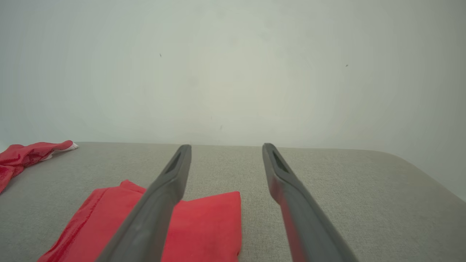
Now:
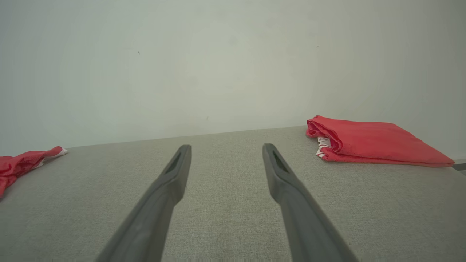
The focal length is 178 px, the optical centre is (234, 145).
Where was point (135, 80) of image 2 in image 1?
[154, 82]
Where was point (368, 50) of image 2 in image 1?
[399, 76]
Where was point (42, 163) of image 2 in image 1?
[51, 156]
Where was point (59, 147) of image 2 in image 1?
[70, 142]
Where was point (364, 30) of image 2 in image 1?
[398, 55]
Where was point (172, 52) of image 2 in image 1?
[194, 58]
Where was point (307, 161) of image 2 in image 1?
[326, 194]
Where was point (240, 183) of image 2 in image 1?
[250, 210]
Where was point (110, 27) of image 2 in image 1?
[135, 27]
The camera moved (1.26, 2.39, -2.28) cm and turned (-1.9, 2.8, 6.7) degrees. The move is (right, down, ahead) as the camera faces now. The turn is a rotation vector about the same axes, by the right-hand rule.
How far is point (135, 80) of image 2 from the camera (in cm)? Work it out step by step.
Match in image 1: (154, 82)
Lens distortion: small
Corrected for the turn = (154, 82) rotated by (1.9, -2.8, -6.7) degrees = (135, 84)
Parallax in y = 84 - 80 = 4 px, too small to triangulate
Depth ~ 61.1 cm
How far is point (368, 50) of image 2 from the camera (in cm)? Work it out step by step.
Match in image 1: (399, 76)
Lens distortion: too large to triangulate
Depth ~ 53.6 cm
